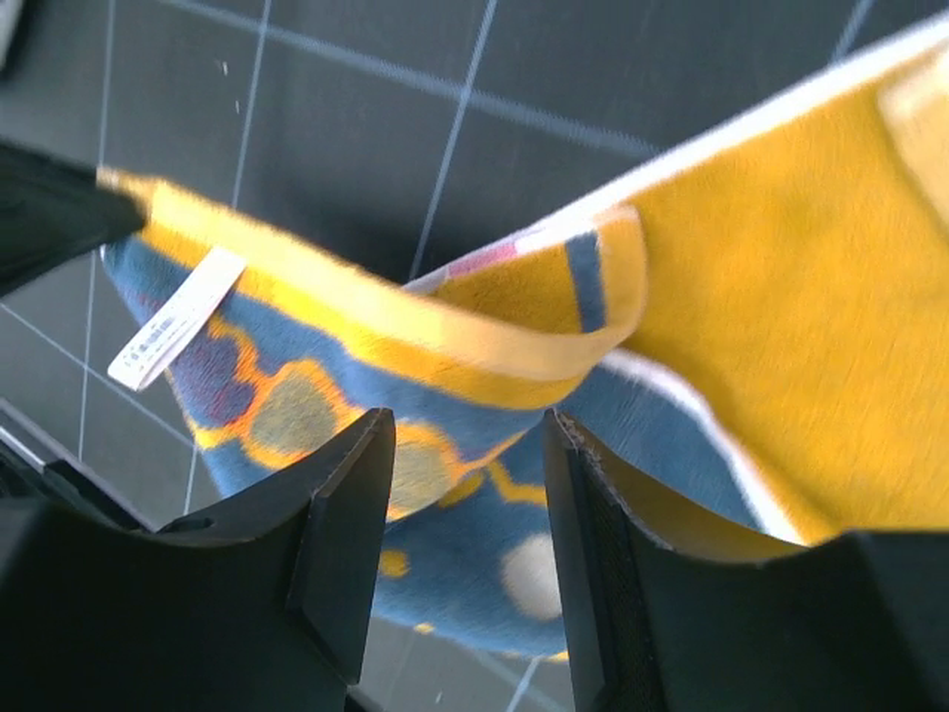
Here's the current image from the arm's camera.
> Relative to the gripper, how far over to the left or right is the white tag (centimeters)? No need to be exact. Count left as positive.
10
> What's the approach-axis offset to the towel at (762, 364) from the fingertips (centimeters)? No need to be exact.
3
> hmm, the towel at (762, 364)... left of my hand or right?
right
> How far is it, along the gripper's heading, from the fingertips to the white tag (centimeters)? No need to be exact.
4
